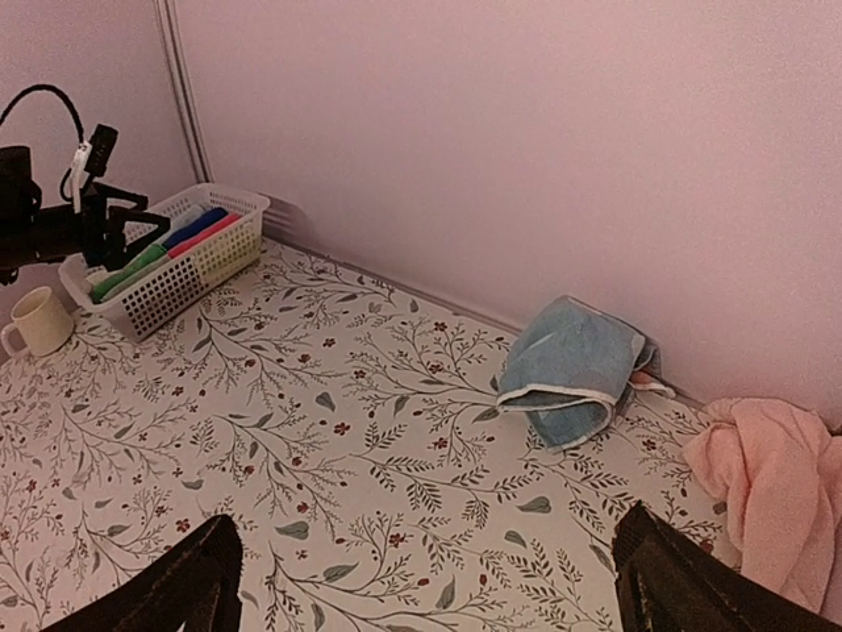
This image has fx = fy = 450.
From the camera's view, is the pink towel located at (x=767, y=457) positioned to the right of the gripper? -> yes
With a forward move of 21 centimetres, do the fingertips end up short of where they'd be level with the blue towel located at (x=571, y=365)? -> yes
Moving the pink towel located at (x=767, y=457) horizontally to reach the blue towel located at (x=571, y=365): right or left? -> left
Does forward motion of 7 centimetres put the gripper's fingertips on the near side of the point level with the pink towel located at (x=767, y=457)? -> yes
